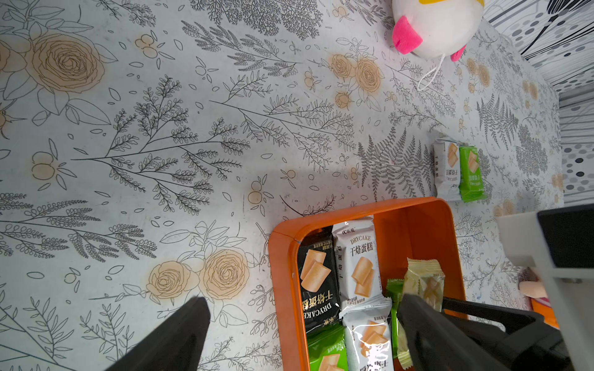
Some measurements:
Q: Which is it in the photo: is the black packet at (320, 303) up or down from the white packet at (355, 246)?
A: down
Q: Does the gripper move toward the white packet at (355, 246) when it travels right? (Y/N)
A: Y
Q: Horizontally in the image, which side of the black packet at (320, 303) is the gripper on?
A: left
